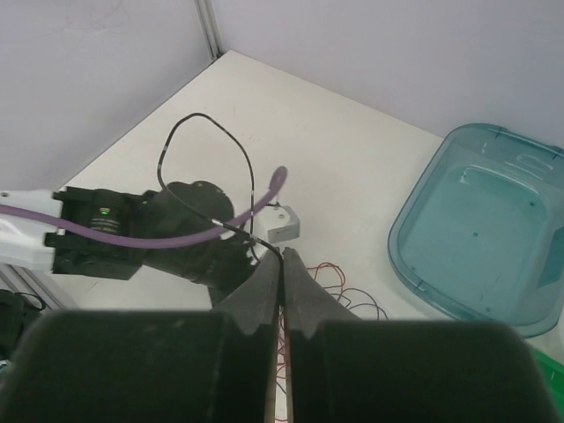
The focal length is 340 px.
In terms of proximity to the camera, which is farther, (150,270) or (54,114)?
(54,114)

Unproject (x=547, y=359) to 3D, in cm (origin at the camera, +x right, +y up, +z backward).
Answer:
(35.2, -19.1, -45.2)

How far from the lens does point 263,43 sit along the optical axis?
0.856 meters

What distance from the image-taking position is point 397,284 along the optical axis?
579mm

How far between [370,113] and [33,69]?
0.696 metres

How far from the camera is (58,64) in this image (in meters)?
0.686

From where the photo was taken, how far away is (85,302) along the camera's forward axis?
0.603 m

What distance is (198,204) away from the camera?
12.81 inches

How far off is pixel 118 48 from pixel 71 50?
0.104 m

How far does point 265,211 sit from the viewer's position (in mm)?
405

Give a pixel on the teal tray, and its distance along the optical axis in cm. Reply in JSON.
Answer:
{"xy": [423, 221], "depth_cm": 63.2}

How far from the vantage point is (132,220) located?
0.343 meters

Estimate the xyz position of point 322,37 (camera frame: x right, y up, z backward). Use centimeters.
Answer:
(8.6, 38.3, -73.3)

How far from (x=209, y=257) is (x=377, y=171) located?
441mm

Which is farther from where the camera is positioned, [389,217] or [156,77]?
[156,77]

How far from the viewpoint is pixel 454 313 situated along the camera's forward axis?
0.479 meters

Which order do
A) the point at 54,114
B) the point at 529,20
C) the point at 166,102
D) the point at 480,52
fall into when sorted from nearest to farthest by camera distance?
the point at 529,20
the point at 480,52
the point at 54,114
the point at 166,102

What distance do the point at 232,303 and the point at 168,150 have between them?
2.475 feet
